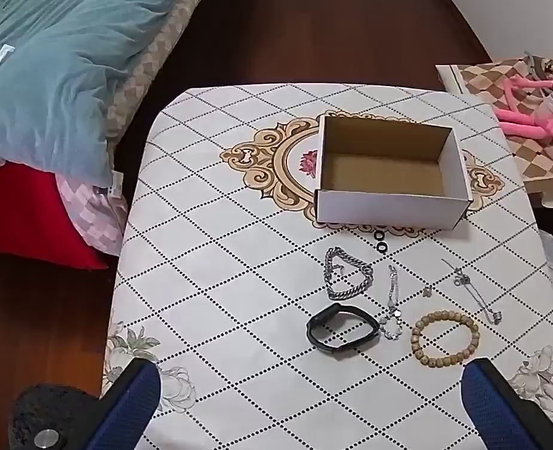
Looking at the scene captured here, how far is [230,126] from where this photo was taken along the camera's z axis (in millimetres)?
558

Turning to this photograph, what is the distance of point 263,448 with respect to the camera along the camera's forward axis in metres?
0.328

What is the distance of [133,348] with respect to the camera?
39.3 centimetres

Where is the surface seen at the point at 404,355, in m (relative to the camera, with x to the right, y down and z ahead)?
(0.139, 0.142, 0.366)

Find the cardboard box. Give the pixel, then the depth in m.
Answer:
(389, 173), 0.486 m

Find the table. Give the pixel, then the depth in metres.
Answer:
(210, 266), 0.439 metres

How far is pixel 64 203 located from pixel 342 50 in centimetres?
124.5

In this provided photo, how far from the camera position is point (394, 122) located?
0.447 meters

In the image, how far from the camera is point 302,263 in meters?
0.432

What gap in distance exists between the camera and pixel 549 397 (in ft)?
1.023

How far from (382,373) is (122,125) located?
61.8 cm

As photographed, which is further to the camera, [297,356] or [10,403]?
[10,403]

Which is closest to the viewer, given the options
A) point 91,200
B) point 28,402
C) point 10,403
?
point 28,402

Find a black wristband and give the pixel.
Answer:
(341, 330)

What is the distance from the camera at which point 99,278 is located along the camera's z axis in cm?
93.5

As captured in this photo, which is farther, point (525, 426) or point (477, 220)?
point (477, 220)

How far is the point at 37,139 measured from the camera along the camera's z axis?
0.460 meters

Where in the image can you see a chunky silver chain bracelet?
(349, 274)

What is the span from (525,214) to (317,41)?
1277mm

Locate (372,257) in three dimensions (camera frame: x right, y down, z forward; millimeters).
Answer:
(115, 38, 429)

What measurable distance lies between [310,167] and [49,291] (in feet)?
2.882
